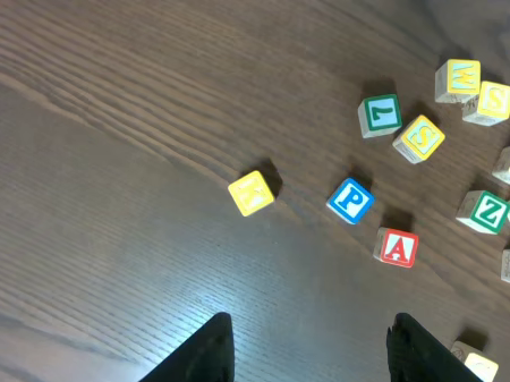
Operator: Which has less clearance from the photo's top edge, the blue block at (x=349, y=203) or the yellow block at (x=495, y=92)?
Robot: The yellow block.
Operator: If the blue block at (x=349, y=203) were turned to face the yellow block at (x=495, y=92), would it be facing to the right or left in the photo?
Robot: Right.
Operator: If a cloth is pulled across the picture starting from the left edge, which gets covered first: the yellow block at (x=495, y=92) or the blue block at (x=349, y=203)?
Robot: The blue block.
